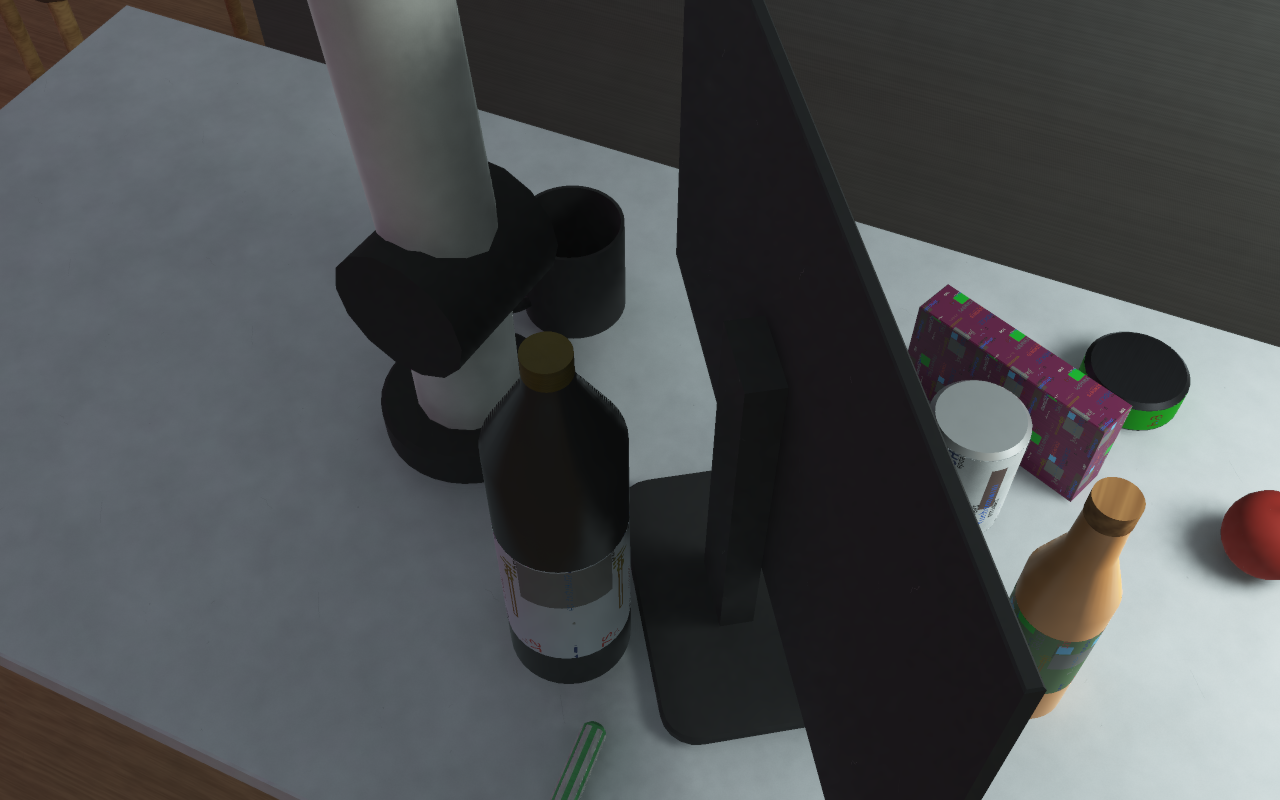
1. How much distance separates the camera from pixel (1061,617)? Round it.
Roughly 75 cm.
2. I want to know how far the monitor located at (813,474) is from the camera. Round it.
The camera is 66 cm from the monitor located at (813,474).
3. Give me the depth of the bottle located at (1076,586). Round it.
Roughly 74 cm.
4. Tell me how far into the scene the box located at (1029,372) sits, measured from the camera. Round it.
Close to 93 cm.
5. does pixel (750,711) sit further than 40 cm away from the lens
yes
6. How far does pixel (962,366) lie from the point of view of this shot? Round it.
Roughly 98 cm from the viewpoint.
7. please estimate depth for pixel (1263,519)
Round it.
I'd say 89 cm.
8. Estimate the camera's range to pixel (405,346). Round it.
Estimated at 88 cm.
